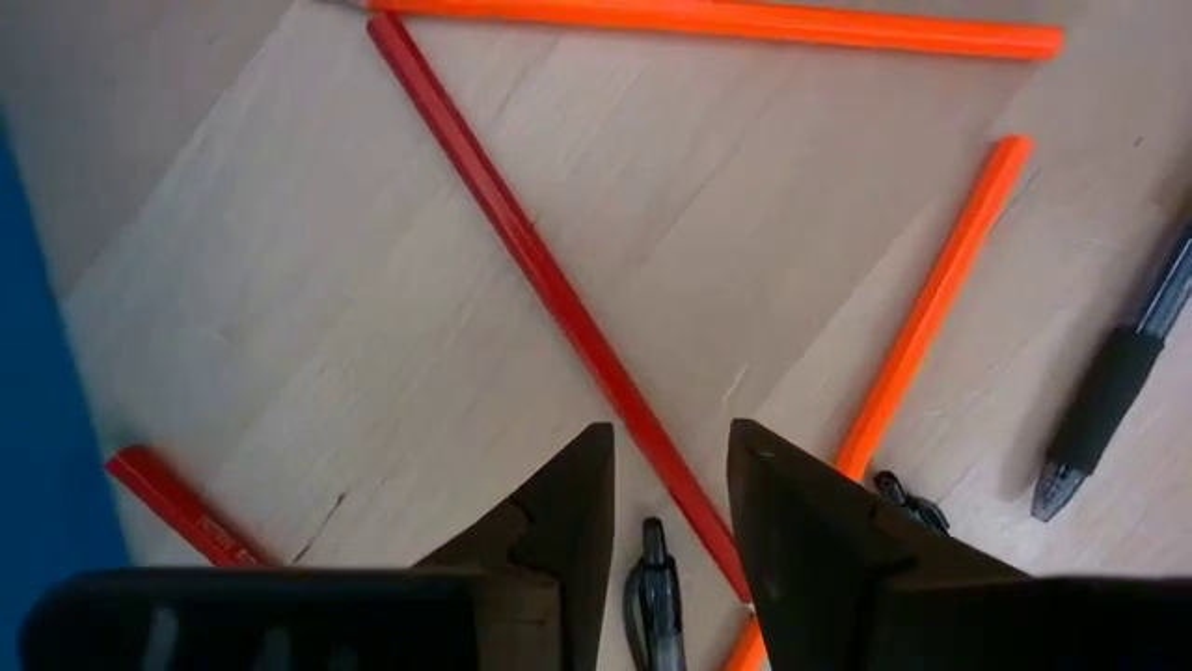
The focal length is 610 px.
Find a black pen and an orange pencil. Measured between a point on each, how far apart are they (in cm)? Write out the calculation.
Black pen: pixel (652, 614), depth ≈ 15.0 cm
Orange pencil: pixel (954, 28), depth ≈ 13.9 cm
Offset across the image ≈ 15.7 cm
Depth offset = 15.0 - 13.9 = 1.1 cm
Distance = √(offset across the image² + depth offset²) = √(15.7² + 1.1²) = 15.7 cm
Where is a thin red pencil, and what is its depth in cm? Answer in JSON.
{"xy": [395, 43], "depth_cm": 12.5}
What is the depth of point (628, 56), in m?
0.13
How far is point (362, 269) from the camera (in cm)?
13.3
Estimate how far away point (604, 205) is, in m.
0.14
